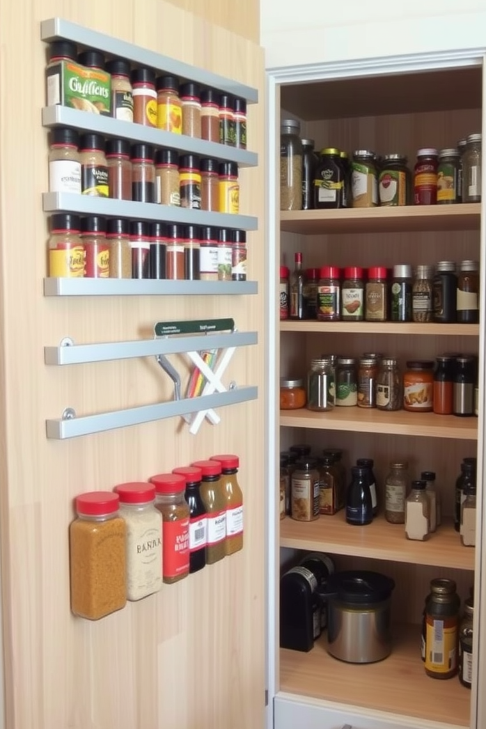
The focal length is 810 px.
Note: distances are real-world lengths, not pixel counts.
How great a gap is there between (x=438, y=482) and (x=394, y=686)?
2.16 feet

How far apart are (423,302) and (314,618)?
994mm

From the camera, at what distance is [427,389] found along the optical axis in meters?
2.32

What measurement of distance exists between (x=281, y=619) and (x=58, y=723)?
1.32m

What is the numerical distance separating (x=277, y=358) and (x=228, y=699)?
0.85 metres

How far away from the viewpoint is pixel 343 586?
2.37m

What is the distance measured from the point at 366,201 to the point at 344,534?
3.09 ft

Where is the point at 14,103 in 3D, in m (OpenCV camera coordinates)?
(-0.31, -0.35, 1.09)

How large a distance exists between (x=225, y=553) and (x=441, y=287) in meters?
1.14

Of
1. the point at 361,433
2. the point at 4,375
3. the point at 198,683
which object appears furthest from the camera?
the point at 361,433

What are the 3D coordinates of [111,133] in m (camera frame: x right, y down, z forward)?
(-0.19, -0.33, 1.16)

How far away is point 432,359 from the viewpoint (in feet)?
8.43

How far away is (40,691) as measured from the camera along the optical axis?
45.8 inches

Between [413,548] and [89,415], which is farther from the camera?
[413,548]

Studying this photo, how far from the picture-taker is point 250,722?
1640 millimetres

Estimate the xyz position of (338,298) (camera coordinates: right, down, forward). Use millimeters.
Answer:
(280, -194, 2359)

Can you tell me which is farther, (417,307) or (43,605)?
(417,307)

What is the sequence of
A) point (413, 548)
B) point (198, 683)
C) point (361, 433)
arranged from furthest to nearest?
point (361, 433) → point (413, 548) → point (198, 683)

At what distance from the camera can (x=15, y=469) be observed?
3.67 ft

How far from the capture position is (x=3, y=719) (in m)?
1.15

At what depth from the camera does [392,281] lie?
7.82 feet

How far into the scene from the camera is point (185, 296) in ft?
4.64

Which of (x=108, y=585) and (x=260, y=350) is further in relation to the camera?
(x=260, y=350)
